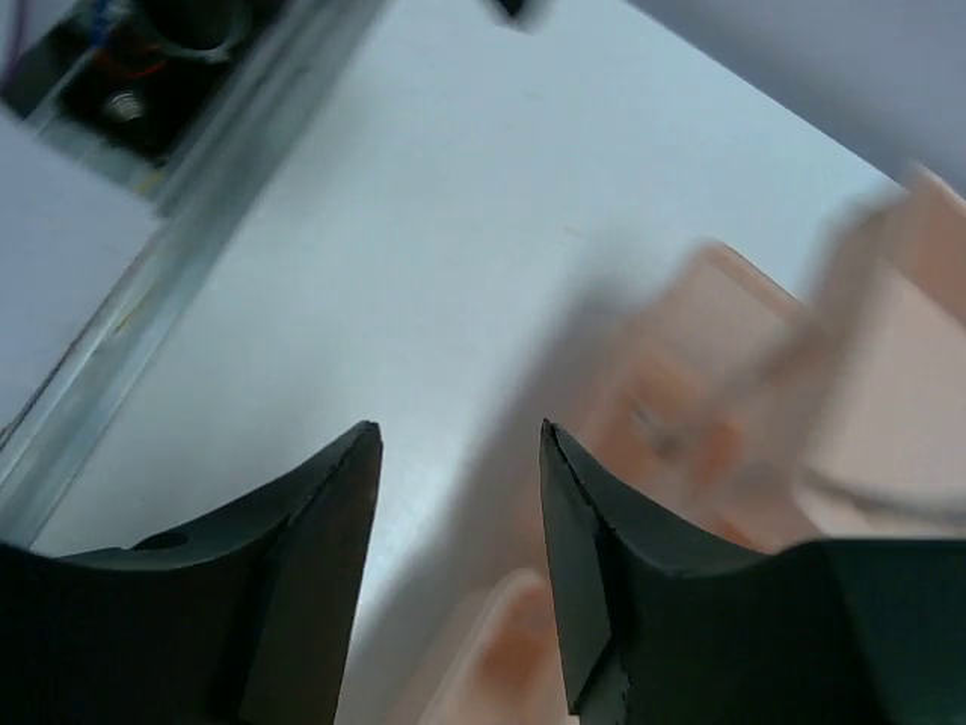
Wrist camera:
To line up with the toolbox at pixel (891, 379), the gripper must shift right.
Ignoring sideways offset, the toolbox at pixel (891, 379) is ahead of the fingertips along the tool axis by 8.0cm.
